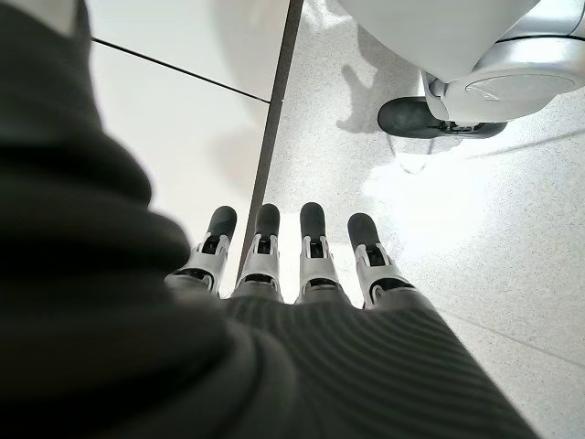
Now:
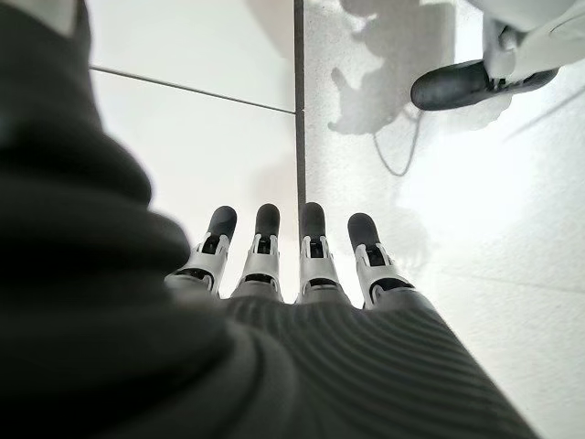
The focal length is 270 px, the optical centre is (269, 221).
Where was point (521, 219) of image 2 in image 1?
[440, 250]
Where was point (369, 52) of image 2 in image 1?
[354, 61]
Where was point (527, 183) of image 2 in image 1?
[453, 220]
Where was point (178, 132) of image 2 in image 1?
[133, 100]
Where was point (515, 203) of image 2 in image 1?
[438, 235]
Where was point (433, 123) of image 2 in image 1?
[392, 145]
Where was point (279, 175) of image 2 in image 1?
[239, 159]
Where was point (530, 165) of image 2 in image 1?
[460, 205]
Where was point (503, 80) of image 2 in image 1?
[453, 123]
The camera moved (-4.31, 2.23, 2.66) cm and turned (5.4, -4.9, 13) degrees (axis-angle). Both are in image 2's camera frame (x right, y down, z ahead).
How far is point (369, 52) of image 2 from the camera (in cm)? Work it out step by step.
In image 1: (354, 61)
Lens distortion: small
Corrected for the turn = (354, 61) rotated by (-5.4, 4.9, -13) degrees = (340, 73)
Shift in x = 340 - 369 = -29 px
Pixels from centre = 340 - 269 = 71 px
Depth = (focal length · move right - pixels from centre · move ahead) / shift = (270 · (-4.31) - 71 · 2.66) / (-29) = (-1163.7 - 188.86) / (-29) = -1352.56 / (-29) = 46.6 cm
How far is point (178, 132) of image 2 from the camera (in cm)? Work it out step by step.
In image 1: (133, 100)
Lens distortion: small
Corrected for the turn = (133, 100) rotated by (-5.4, 4.9, -13) degrees = (145, 162)
Shift in x = 145 - 178 = -33 px
Pixels from centre = 145 - 269 = -124 px
Depth = (focal length · move right - pixels from centre · move ahead) / shift = (270 · (-4.31) - (-124) · 2.66) / (-33) = (-1163.7 - (-329.84)) / (-33) = -833.86 / (-33) = 25.3 cm
